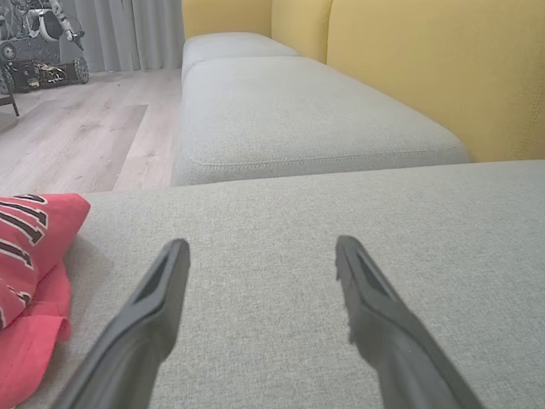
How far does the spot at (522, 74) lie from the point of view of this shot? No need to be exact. ~64 cm
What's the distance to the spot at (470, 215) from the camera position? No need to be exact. ~37 cm
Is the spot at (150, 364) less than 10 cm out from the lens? Yes
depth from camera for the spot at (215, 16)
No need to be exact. ~268 cm
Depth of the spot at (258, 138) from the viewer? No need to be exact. ~67 cm
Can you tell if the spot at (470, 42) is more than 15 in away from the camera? Yes
